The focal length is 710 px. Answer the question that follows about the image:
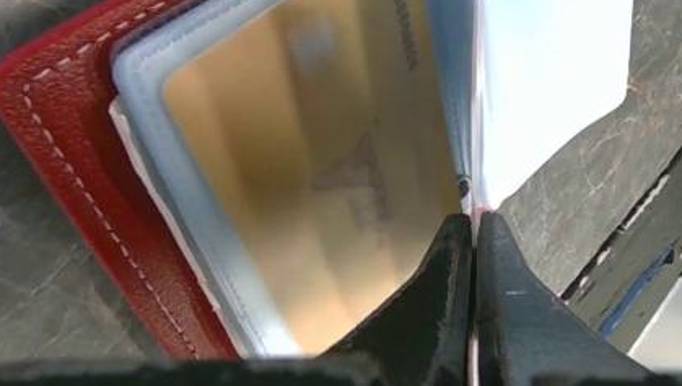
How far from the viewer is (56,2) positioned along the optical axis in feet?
0.330

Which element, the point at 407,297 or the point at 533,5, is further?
the point at 533,5

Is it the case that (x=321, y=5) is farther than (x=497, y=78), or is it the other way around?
(x=497, y=78)

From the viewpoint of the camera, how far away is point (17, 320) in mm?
118

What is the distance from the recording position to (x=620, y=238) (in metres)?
0.310

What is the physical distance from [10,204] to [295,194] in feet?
0.141

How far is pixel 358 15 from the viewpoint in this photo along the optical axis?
124 mm

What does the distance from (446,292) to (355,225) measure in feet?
0.161

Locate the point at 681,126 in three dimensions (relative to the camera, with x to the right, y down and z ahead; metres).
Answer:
(0.160, -0.031, 0.309)

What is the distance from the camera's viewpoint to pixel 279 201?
0.129 meters

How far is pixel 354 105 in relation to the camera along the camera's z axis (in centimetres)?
13.2

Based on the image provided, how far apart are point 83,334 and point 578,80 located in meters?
0.133

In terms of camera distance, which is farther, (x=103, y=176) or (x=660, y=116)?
(x=660, y=116)

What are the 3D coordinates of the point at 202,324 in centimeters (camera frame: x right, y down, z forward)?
(-2.4, 2.3, 13.5)

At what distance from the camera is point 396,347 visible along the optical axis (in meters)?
0.081

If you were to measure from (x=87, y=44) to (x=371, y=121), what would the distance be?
54mm

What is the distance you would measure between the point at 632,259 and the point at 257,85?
0.909 ft

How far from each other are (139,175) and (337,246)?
1.79 inches

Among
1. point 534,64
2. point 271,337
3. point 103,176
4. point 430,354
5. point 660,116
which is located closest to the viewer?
point 430,354

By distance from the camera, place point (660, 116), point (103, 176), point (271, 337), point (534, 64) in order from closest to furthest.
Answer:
point (103, 176) < point (271, 337) < point (534, 64) < point (660, 116)

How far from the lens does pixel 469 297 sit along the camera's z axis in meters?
0.099

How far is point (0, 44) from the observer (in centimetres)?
9.9

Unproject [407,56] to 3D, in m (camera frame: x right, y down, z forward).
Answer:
(0.013, -0.027, 0.137)
